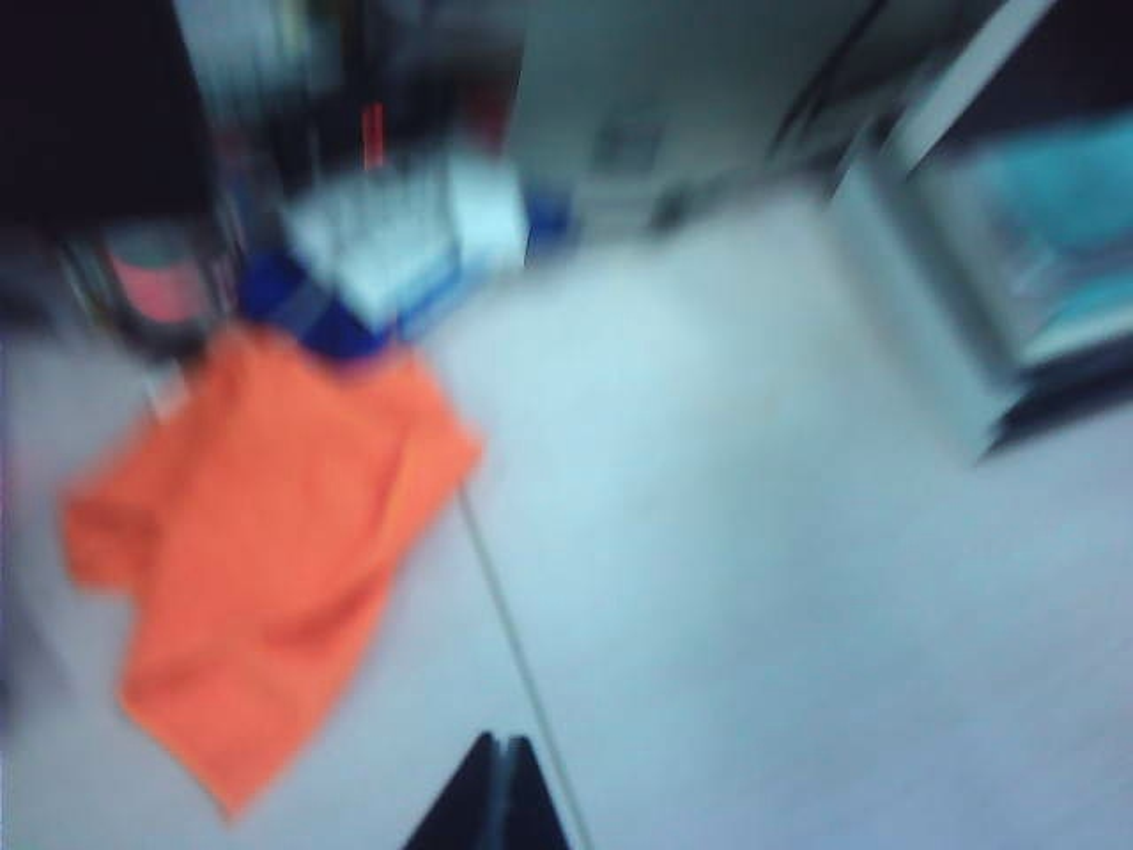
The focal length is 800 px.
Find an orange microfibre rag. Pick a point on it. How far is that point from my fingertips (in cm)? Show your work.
Where the fingertips would meet: pixel (502, 749), depth: about 9.5 cm
Orange microfibre rag: pixel (257, 514), depth: about 39.3 cm
Ahead = object depth - fingertip depth = 39.3 - 9.5 = 29.8 cm
Right of the fingertips: about -14.8 cm
Down from the fingertips: about 0.5 cm
Distance = sqrt(ahead^2 + right^2 + down^2) = sqrt(29.8^2 + (-14.8)^2 + 0.5^2) = 33.3 cm
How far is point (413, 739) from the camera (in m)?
0.40
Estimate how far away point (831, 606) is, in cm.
47.4
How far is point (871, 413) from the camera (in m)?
0.54
